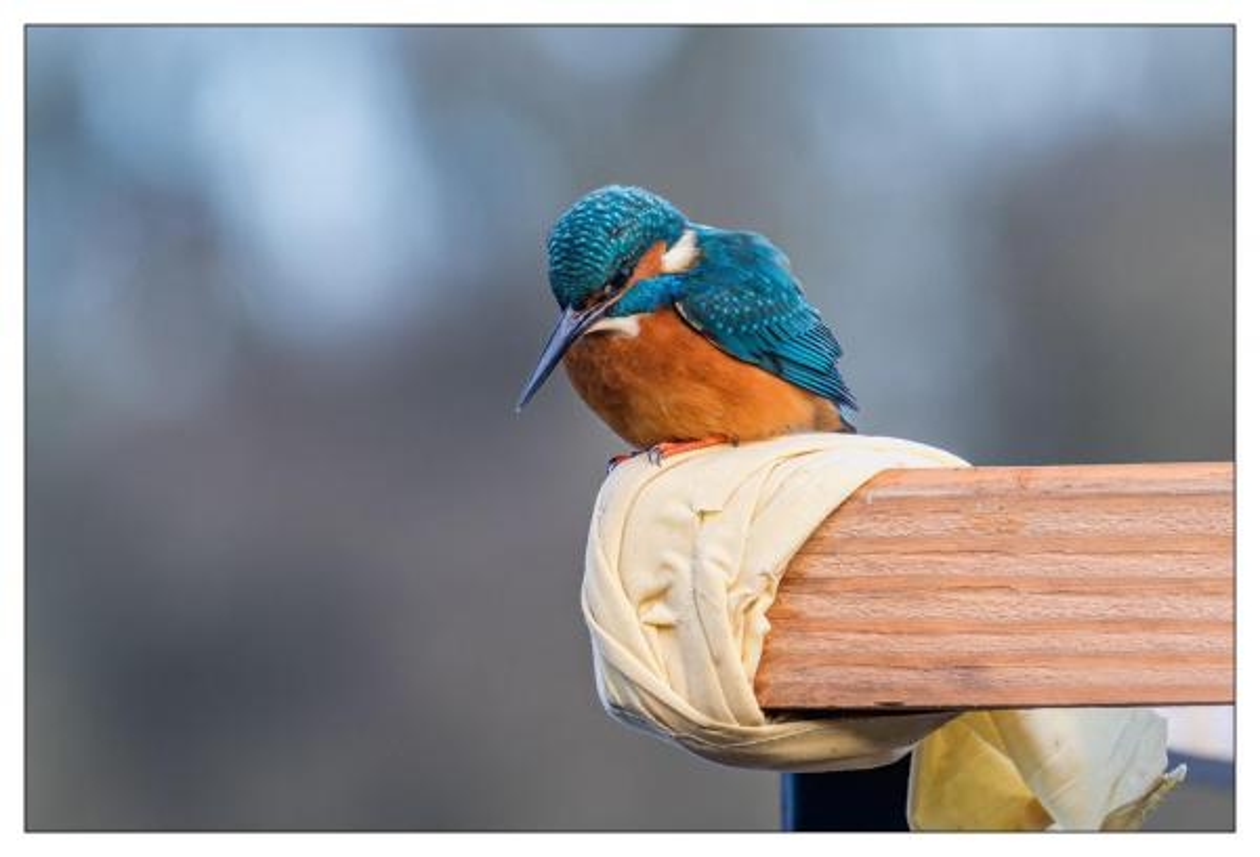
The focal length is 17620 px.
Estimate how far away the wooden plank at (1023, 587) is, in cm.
485.8
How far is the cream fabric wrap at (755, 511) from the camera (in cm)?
487.6
